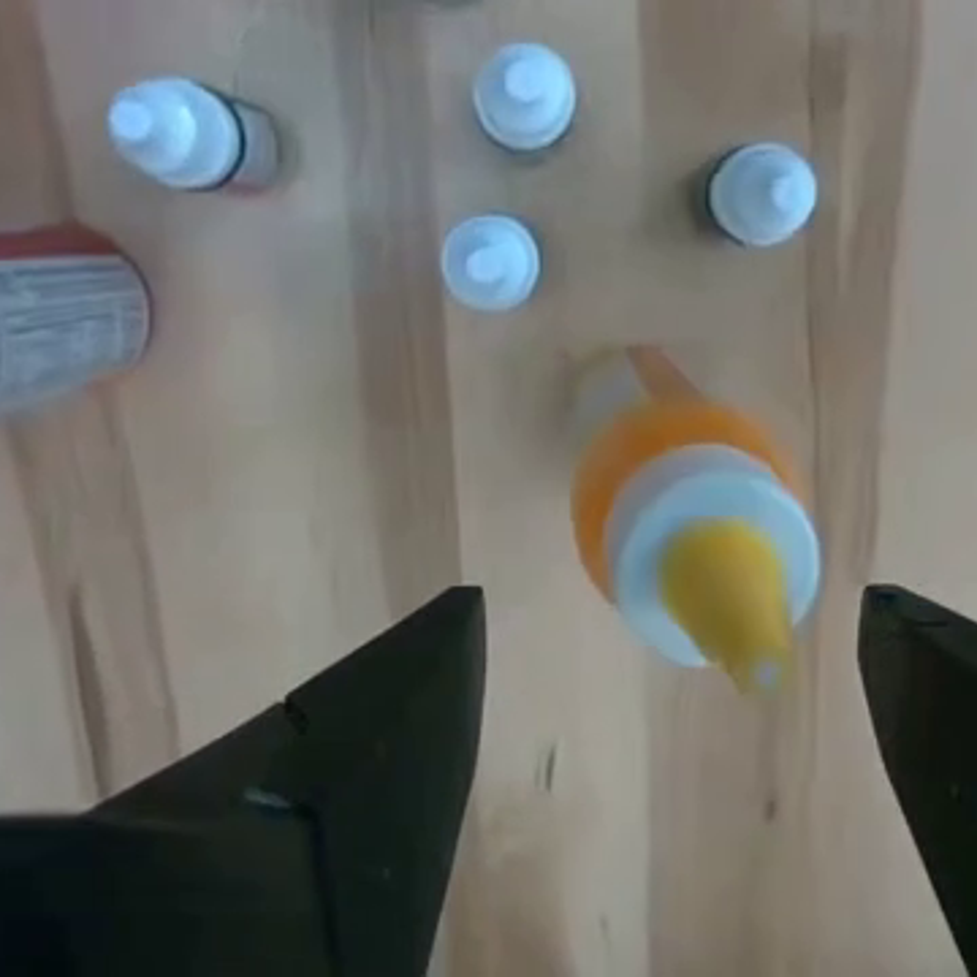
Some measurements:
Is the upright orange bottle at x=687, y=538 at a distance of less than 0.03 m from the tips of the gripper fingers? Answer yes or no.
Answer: Yes.
